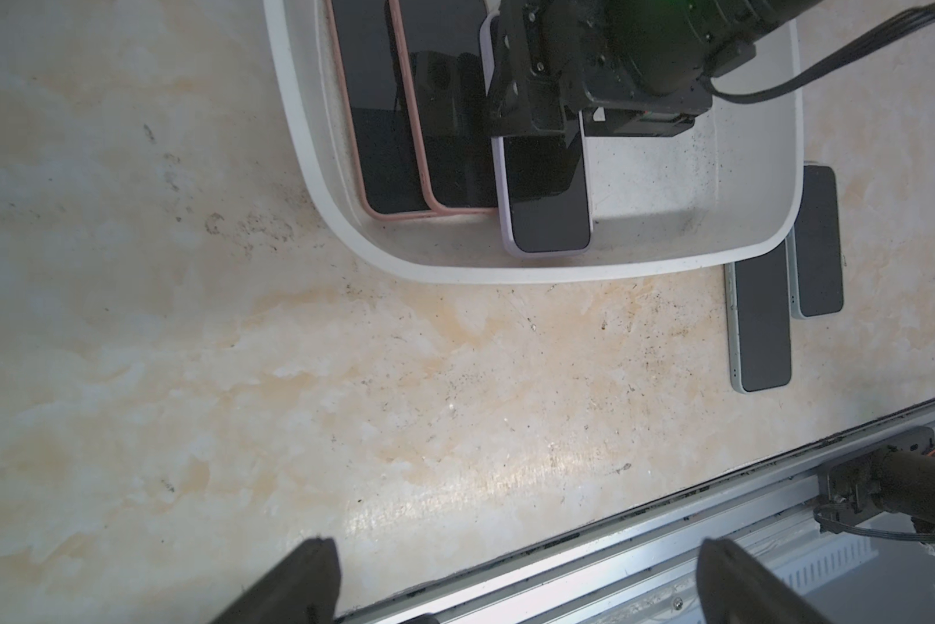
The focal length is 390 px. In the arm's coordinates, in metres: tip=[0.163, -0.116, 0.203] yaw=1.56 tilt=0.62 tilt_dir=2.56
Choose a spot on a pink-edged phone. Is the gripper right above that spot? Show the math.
Pink-edged phone: pixel (385, 166)
Going straight down, the gripper lands at: (405, 410)
Offset right in the image ≈ -0.016 m
Offset up in the image ≈ 0.154 m
Image right, in the arm's axes = (cos(yaw), sin(yaw)) = (cos(1.56), sin(1.56)) = (0.011, 1.000)
Image up, in the arm's axes = (-sin(yaw), cos(yaw)) = (-1.000, 0.011)
Move = offset right × image right + offset up × image up = -0.016 × (0.011, 1.000) + 0.154 × (-1.000, 0.011) = (-0.154, -0.014) m
Goal = tip + move = (0.163, -0.116) + (-0.154, -0.014) = (0.009, -0.130) m
Length of the move = √((-0.154)² + (-0.014)²) = 0.155 m
Lined up (within 0.02 m)? 0.155 ≥ 0.02, so no
